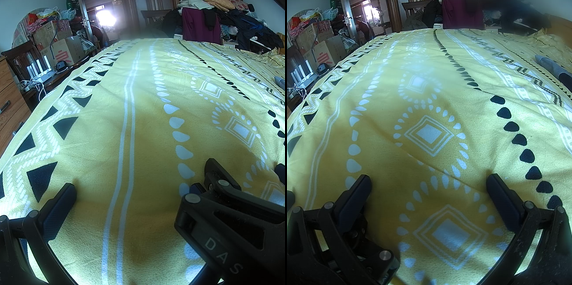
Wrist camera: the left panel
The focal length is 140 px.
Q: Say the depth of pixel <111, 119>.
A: Its depth is about 0.143 metres.
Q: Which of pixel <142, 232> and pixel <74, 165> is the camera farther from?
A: Looks like pixel <74, 165>.
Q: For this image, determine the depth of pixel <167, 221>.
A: It's about 0.075 metres away.
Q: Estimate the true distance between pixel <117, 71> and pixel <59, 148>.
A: It's about 0.232 metres.
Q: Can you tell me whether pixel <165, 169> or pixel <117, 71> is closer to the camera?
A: Going with pixel <165, 169>.
